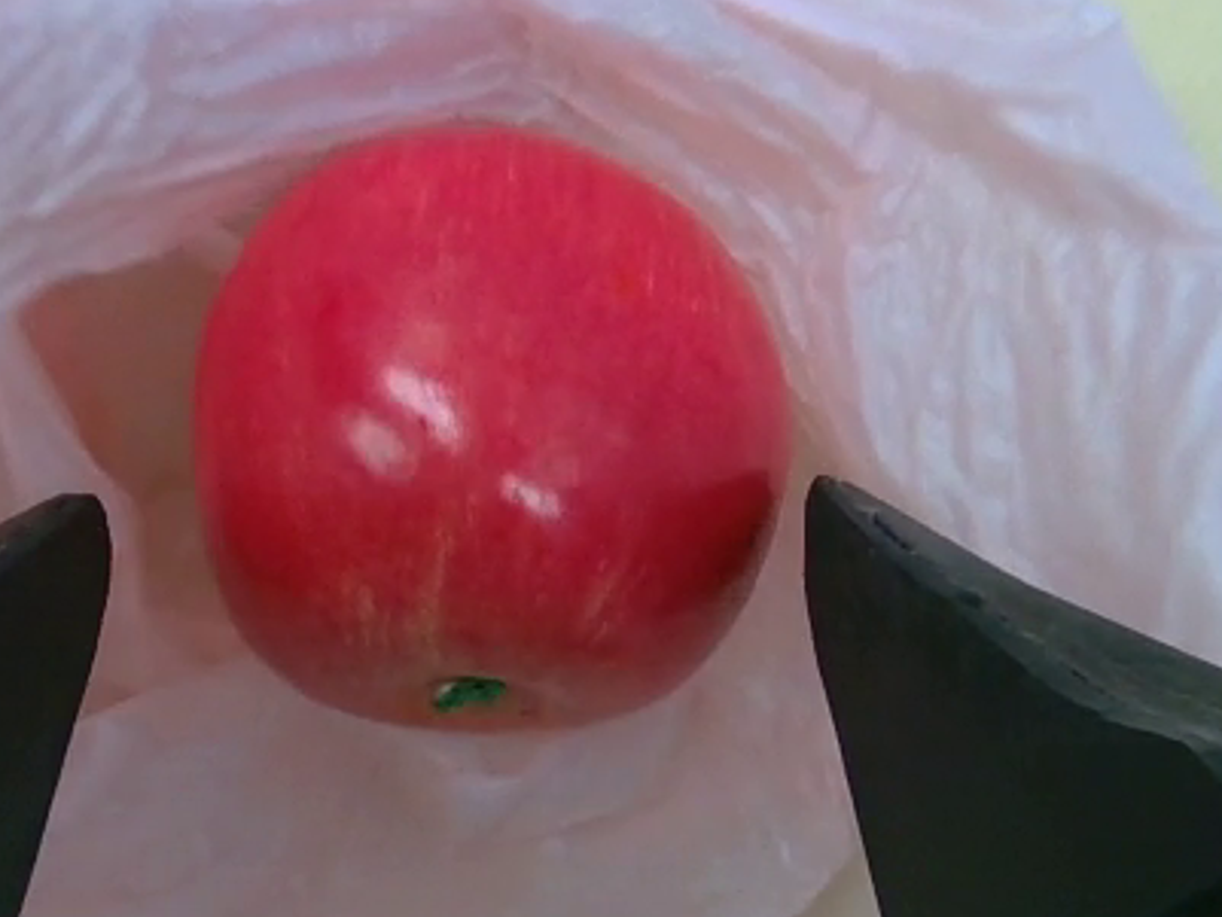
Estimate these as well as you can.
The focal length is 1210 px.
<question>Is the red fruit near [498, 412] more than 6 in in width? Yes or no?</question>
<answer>no</answer>
